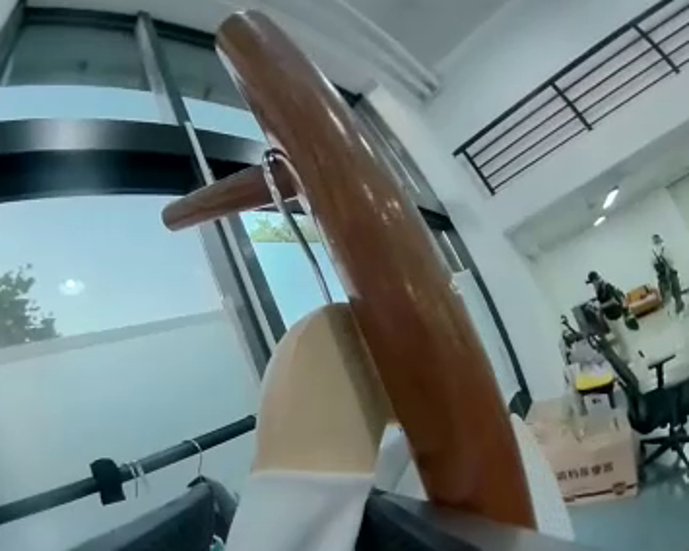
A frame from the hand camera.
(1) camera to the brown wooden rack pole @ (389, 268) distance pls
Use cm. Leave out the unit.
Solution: 9.7
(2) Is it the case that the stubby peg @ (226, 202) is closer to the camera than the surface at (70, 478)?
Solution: Yep
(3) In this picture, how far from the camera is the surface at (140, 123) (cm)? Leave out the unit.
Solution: 97.4
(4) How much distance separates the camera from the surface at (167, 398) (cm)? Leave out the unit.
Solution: 65.6
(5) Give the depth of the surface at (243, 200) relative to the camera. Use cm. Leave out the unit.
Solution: 12.6
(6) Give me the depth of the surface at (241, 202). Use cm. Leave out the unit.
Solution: 12.7
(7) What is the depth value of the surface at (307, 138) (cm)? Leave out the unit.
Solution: 10.2
